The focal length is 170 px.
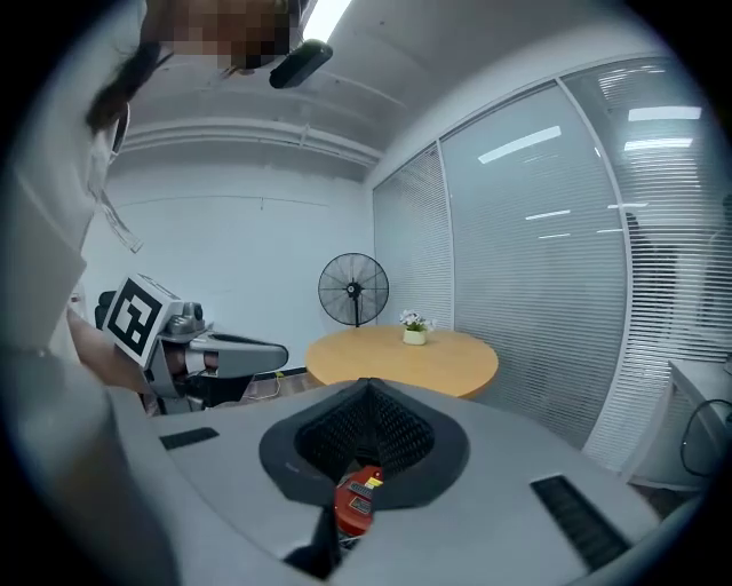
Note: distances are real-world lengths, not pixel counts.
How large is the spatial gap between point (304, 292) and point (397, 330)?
1.247 m

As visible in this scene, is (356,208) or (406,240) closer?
(406,240)

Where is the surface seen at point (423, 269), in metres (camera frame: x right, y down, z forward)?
(0.482, -0.223, 1.484)

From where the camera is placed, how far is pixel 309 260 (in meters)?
1.975

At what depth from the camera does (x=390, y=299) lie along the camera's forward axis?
192.8cm

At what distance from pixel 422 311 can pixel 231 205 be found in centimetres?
235.8

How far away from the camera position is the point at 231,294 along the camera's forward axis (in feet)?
5.211

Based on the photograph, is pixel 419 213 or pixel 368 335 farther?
pixel 419 213

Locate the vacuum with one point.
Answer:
[357, 500]

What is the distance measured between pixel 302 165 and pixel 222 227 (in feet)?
4.156

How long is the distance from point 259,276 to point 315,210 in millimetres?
1048

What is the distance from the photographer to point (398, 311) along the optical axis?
71.03 inches

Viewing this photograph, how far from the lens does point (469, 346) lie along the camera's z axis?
835 millimetres

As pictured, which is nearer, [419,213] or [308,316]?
[419,213]

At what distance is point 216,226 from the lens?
4.800ft

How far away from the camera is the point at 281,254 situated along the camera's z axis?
1.830m

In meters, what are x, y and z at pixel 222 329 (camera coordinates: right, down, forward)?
(-1.616, 0.379, 1.537)

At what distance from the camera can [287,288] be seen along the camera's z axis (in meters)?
1.878
